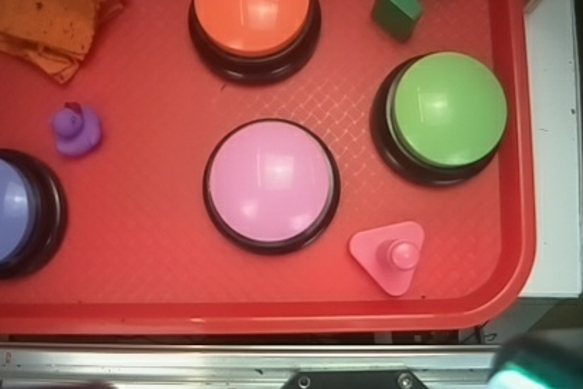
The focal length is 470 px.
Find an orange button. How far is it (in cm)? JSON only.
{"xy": [252, 0], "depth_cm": 27.2}
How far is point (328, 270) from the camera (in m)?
0.30
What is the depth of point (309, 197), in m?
0.27
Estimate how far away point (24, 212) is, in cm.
26.3
